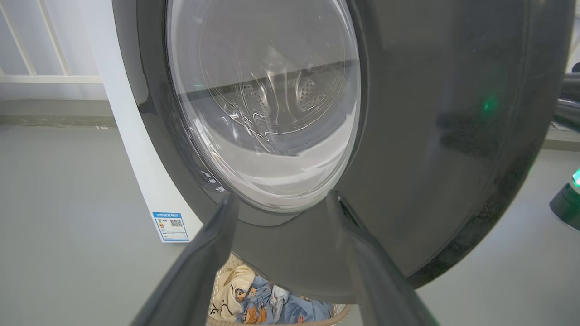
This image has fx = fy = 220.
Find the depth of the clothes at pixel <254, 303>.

0.430 meters

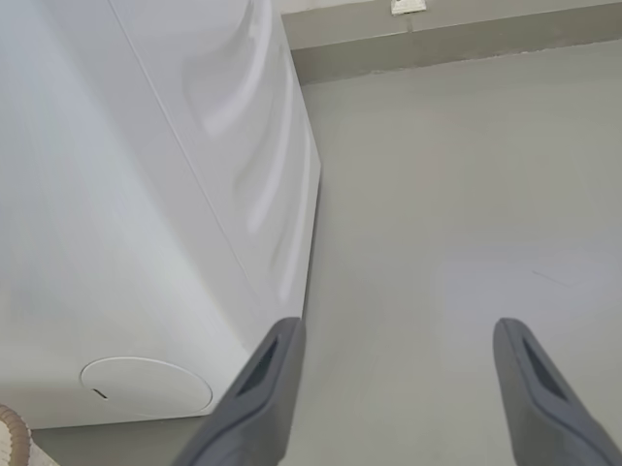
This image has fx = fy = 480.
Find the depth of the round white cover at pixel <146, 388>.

0.419 meters

